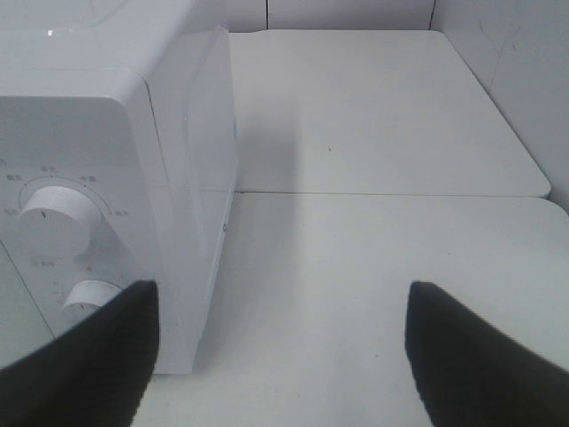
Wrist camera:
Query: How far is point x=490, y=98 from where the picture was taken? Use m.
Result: 0.761 metres
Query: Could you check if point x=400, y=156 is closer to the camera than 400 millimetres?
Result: nope
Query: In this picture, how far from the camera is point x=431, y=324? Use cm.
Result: 10.4 centimetres
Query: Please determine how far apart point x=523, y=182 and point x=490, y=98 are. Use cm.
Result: 24.1 centimetres
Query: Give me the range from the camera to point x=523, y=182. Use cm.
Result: 57.6 centimetres
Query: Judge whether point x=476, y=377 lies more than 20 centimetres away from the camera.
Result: nope
